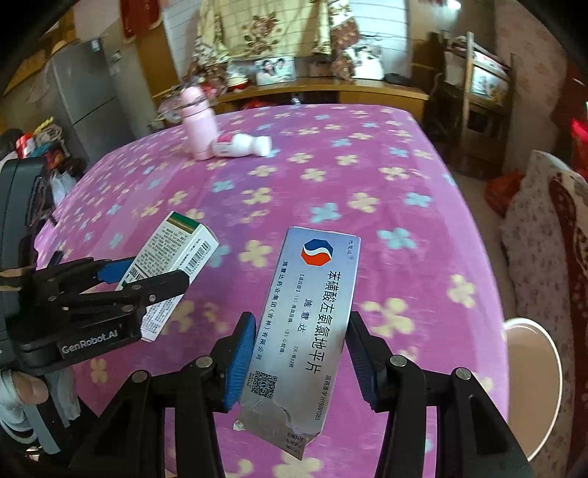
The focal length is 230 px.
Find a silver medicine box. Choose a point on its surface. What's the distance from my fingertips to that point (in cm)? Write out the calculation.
Where the fingertips would meet: at (298, 323), depth: about 12.9 cm
Silver medicine box: at (305, 331), depth: about 10.6 cm
Forward = object depth - fingertip depth = 10.6 - 12.9 = -2.3 cm
Right of the fingertips: about 0.3 cm
Down from the fingertips: about -0.3 cm
Distance = sqrt(forward^2 + right^2 + down^2) = sqrt((-2.3)^2 + 0.3^2 + (-0.3)^2) = 2.3 cm
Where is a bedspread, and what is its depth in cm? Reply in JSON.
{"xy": [331, 191], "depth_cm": 30.8}
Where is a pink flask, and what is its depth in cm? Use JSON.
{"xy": [197, 124], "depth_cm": 36.2}
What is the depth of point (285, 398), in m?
0.092
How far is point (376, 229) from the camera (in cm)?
25.7
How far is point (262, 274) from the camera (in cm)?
23.7
